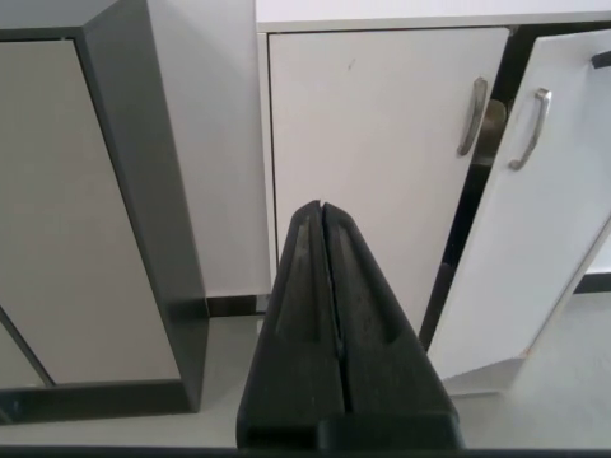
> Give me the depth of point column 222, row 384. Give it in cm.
89.3
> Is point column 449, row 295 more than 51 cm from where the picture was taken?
Yes
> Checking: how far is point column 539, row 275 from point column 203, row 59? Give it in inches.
25.4
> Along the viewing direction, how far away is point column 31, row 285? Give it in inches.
22.7
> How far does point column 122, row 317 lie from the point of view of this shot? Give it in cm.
64.0
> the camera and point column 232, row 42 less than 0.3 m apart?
No
